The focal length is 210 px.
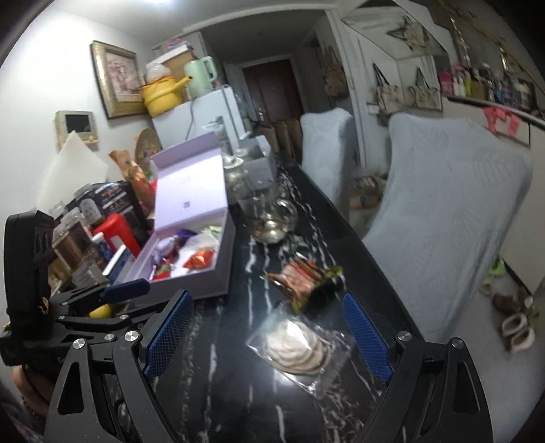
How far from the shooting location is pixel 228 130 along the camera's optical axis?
3.559ft

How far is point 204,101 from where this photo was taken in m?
0.978

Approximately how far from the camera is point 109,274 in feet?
1.139

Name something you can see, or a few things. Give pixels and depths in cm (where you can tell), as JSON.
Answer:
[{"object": "black marble table", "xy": [238, 392], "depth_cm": 19.6}, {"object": "striped snack pack", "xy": [306, 276], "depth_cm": 27.6}, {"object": "white swirl pastry", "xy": [299, 344], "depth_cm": 21.7}, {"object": "glass jug", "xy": [269, 218]}]

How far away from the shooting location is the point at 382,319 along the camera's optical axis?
8.1 cm

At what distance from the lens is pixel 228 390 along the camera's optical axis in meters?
0.200

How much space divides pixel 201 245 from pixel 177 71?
4.137 feet

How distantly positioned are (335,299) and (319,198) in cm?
33.1

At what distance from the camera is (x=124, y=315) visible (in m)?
0.110

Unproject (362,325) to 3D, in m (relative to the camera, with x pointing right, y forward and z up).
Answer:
(0.045, 0.085, -0.044)

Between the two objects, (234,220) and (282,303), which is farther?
(234,220)

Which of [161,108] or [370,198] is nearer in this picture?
[161,108]

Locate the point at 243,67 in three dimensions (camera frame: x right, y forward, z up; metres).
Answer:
(-0.454, 3.001, 3.048)

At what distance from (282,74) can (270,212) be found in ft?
13.161

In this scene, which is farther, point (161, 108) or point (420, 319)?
point (161, 108)

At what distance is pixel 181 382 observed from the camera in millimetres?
215

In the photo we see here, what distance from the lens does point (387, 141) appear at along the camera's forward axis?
1.776 m

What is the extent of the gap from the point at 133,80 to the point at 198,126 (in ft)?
1.866
